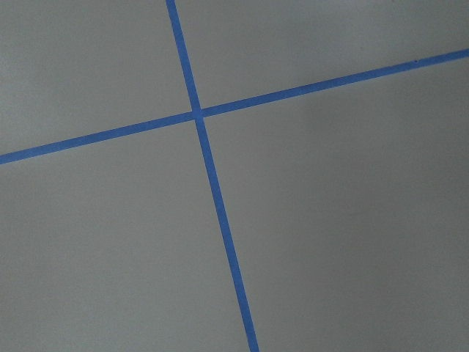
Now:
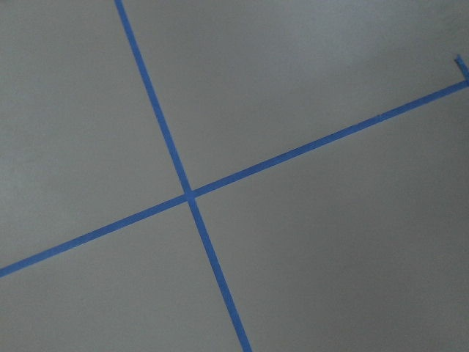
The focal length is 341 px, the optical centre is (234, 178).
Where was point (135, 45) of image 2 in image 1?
out of view
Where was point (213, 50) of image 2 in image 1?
out of view
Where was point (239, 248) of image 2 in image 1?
[244, 178]
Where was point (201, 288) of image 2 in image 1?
[197, 214]
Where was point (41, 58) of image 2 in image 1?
out of view
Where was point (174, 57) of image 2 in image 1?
out of view
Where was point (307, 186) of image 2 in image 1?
[326, 124]
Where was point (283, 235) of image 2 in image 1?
[292, 172]
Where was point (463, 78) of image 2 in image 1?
out of view
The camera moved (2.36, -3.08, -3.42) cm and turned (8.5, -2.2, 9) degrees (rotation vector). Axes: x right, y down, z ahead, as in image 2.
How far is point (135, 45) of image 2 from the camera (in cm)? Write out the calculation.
Match in image 1: out of view, so can't triangulate
Estimated depth ≈ 47.0 cm
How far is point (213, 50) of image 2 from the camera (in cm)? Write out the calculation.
Match in image 1: out of view, so can't triangulate
Estimated depth ≈ 46.7 cm
